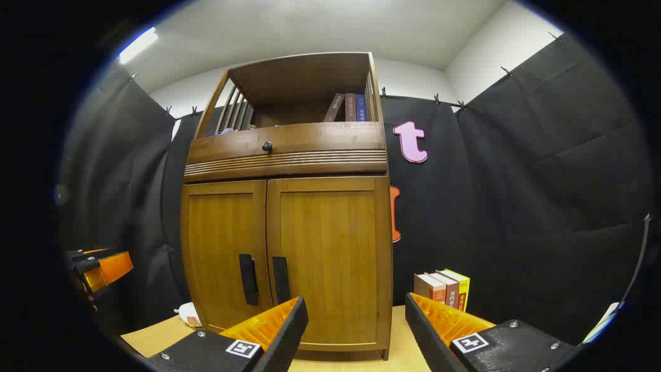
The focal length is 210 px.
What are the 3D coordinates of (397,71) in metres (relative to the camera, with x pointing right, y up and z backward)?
(0.704, 1.512, -1.856)

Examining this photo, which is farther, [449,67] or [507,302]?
[449,67]

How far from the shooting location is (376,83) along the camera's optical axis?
0.577 meters

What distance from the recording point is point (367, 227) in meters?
0.431

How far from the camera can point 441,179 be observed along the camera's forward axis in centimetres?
97.8

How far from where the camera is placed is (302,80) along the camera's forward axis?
80.0 centimetres

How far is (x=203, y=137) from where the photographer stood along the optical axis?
57.3 centimetres

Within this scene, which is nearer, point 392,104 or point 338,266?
point 338,266

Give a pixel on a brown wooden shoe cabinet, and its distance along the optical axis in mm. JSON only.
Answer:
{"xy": [287, 223], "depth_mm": 451}

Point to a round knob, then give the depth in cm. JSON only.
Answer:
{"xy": [267, 146], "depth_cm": 48.1}

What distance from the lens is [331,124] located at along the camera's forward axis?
519 mm

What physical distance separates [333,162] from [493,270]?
40.95 inches

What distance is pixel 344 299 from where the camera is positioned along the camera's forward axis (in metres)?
0.395

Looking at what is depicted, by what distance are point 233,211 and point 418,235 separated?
84.2 cm

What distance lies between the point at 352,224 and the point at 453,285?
0.351m

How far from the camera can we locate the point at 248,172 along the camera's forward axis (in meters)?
0.487

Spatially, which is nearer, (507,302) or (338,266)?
(338,266)

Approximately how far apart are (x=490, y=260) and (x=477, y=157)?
701mm

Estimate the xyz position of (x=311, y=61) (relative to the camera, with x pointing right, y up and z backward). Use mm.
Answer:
(-96, 581, -672)
